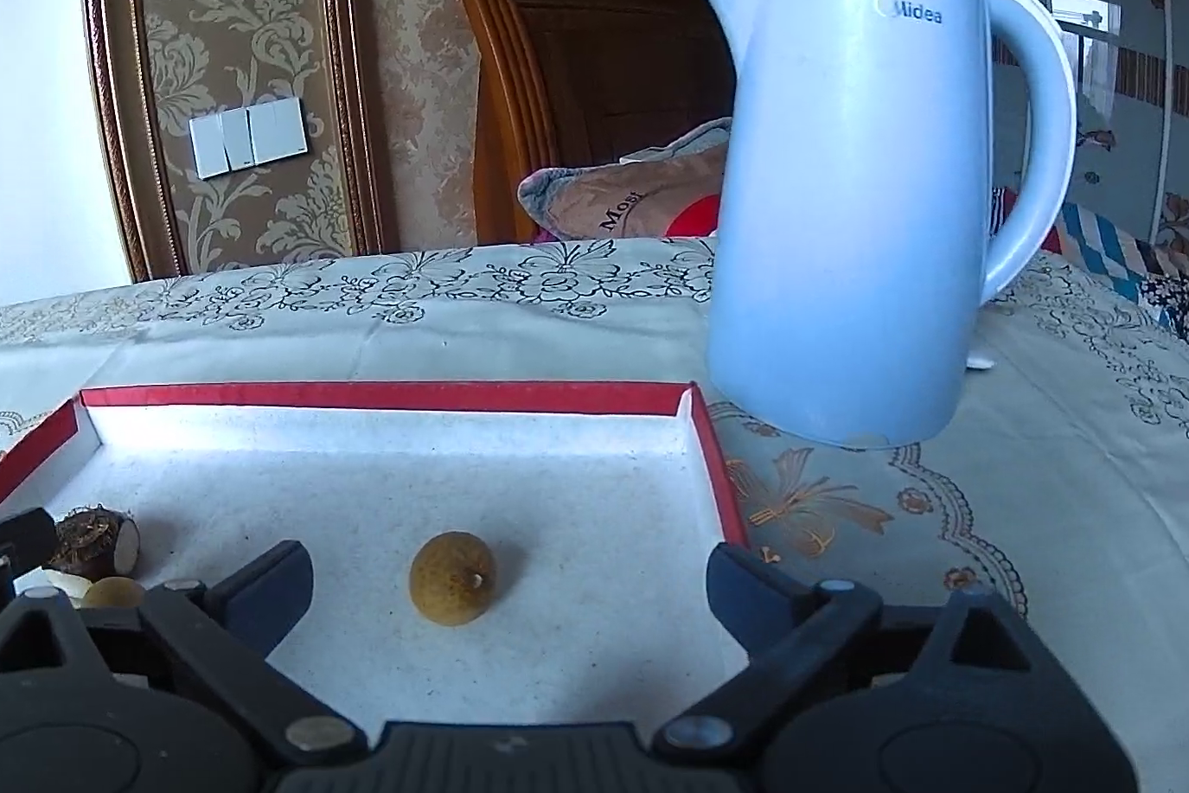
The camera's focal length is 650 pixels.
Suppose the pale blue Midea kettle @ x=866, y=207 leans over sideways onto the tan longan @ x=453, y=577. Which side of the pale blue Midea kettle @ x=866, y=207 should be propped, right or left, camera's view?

Left.

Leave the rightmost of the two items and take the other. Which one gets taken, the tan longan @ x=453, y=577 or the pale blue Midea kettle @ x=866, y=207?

The tan longan.

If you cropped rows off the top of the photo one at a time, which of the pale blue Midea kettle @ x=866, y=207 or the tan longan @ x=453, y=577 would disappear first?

The pale blue Midea kettle.

